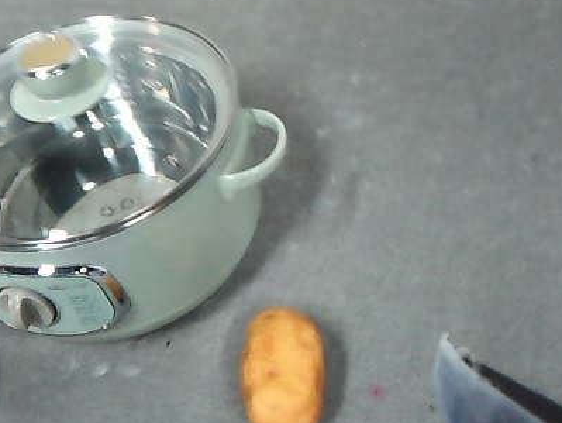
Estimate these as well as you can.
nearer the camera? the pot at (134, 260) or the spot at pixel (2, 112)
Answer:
In the comparison between the pot at (134, 260) and the spot at pixel (2, 112), the closer to the camera is the pot at (134, 260).
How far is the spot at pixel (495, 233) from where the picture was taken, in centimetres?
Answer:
From where the picture was taken, the spot at pixel (495, 233) is about 51.3 cm away.
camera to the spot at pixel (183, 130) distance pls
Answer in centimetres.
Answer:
The spot at pixel (183, 130) lies at roughly 53.1 cm from the camera.
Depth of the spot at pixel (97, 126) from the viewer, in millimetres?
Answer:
Measured from the camera, the spot at pixel (97, 126) is 530 mm away.
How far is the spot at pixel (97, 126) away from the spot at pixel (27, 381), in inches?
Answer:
Between the spot at pixel (97, 126) and the spot at pixel (27, 381), the distance is 8.4 in.
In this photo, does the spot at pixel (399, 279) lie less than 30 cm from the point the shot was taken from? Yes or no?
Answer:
no
